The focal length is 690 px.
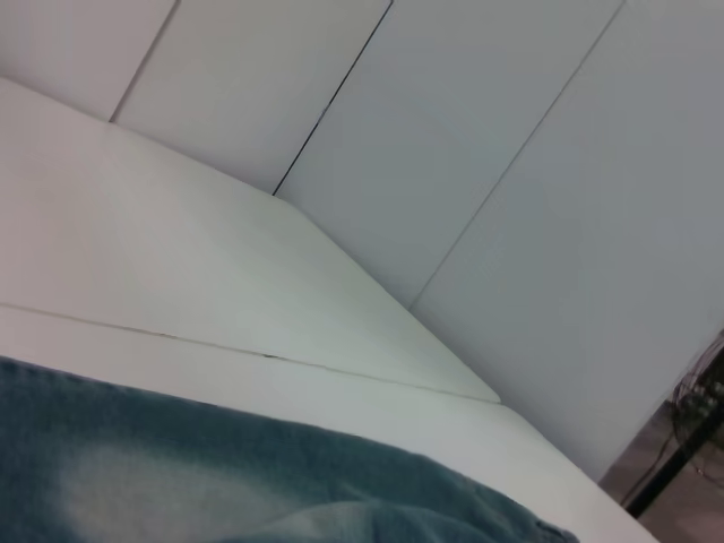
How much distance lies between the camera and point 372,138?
1236 millimetres

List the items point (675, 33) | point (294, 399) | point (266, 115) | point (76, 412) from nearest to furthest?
point (76, 412), point (294, 399), point (675, 33), point (266, 115)

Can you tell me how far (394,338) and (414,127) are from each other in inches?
17.67

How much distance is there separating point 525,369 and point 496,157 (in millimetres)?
335

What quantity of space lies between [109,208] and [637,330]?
0.67 meters

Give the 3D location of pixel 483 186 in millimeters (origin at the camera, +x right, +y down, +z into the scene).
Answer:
(203, -141, 1089)

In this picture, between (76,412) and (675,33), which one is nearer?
(76,412)

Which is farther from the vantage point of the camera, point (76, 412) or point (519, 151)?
point (519, 151)

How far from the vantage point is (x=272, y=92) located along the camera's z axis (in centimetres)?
117.9

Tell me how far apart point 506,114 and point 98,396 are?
2.828 feet

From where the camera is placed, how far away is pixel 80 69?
3.107 ft

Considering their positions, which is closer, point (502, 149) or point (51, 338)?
point (51, 338)

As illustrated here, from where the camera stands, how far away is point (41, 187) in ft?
2.09

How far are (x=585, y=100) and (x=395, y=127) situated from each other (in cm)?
32.9

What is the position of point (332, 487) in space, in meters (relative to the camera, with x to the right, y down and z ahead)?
(-0.014, 0.133, 0.434)

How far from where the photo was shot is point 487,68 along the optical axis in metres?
1.13

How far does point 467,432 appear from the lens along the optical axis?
0.73 m

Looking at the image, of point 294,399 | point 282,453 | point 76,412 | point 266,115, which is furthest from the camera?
point 266,115

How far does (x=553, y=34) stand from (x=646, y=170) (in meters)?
0.27

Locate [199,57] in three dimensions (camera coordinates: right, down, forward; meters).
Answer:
(-0.235, -0.331, 1.052)

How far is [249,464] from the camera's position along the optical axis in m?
0.41

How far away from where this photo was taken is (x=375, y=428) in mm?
592

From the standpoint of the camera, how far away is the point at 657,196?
3.062 feet
